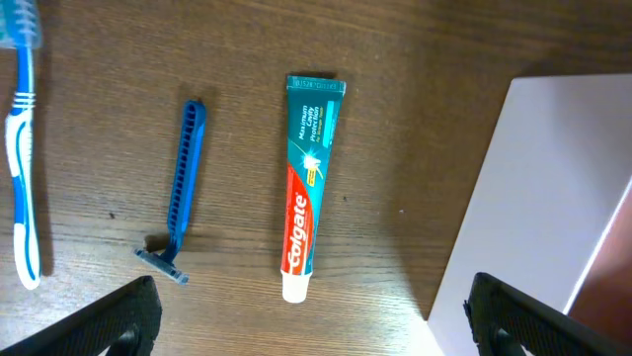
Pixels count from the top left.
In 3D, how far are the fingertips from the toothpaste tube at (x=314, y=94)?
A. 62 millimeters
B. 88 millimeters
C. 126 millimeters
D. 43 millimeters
C. 126 millimeters
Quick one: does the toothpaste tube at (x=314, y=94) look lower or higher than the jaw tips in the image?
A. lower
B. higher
B. higher
